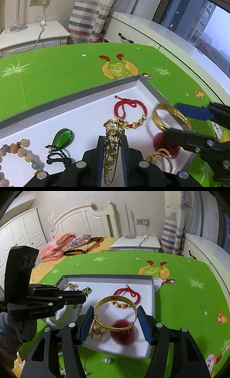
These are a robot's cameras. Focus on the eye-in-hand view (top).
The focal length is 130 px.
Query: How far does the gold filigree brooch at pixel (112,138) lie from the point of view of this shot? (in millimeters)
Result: Approximately 121 mm
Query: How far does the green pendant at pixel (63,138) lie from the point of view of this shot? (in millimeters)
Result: Approximately 141 mm
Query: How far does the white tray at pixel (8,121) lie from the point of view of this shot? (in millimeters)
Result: Approximately 112 mm
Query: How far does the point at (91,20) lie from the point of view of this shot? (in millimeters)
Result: Approximately 798 mm
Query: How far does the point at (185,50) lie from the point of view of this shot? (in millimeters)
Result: Approximately 447 mm
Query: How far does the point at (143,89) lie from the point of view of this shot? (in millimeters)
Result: Approximately 248 mm
